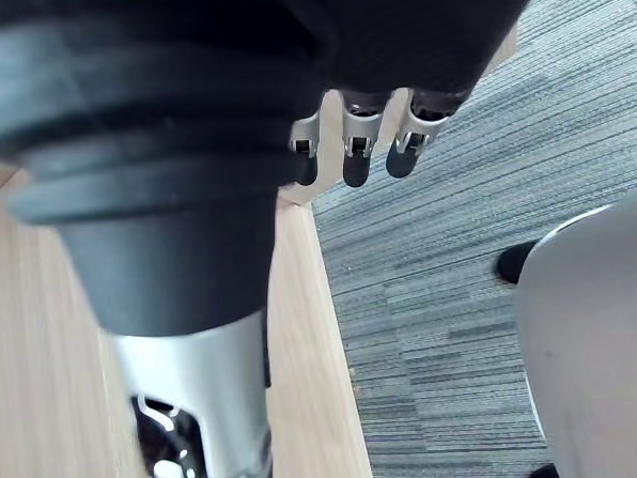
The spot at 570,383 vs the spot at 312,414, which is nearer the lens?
spot at 570,383

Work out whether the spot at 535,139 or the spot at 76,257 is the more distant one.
spot at 535,139

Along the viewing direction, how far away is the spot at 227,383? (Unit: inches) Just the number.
2.3

